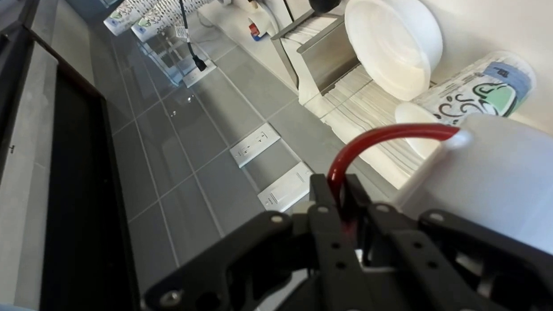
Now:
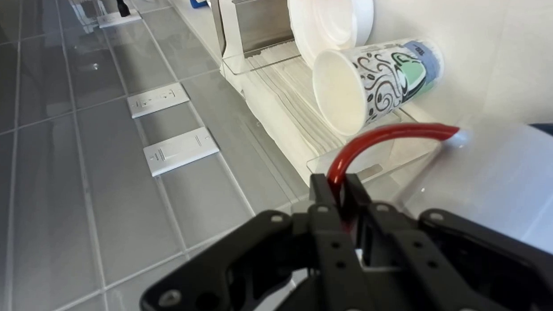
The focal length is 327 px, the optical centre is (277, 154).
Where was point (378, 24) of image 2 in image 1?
[449, 43]
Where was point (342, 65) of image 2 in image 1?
[425, 115]
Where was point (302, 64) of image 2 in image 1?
[378, 87]
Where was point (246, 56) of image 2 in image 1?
[323, 94]
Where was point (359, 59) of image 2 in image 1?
[441, 107]
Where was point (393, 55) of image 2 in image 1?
[475, 89]
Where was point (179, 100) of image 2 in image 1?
[272, 139]
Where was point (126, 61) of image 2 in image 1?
[217, 113]
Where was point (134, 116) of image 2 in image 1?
[240, 166]
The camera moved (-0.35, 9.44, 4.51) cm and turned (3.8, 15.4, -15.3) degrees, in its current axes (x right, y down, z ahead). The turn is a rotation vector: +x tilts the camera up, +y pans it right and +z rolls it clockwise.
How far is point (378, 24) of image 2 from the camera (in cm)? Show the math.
In image 1: (449, 43)
Lens distortion: small
Without the rotation = (449, 43) rotated by (-3.8, -15.4, 15.3) degrees = (365, 109)
Disparity in y = 109 - 24 = 85 px
Pixels from centre = 109 - 154 = -45 px
Depth = (focal length * move down - pixels from centre * move ahead) / disparity = (327 * 9.44 - (-45) * 4.51) / 85 = (3086.88 - (-202.95)) / 85 = 3289.83 / 85 = 38.7 cm
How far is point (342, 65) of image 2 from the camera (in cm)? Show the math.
In image 1: (425, 115)
Lens distortion: small
Without the rotation = (425, 115) rotated by (-3.8, -15.4, 15.3) degrees = (331, 165)
Disparity in y = 165 - 65 = 100 px
Pixels from centre = 165 - 154 = 11 px
Depth = (focal length * move down - pixels from centre * move ahead) / disparity = (327 * 9.44 - 11 * 4.51) / 100 = (3086.88 - 49.61) / 100 = 3037.27 / 100 = 30.4 cm
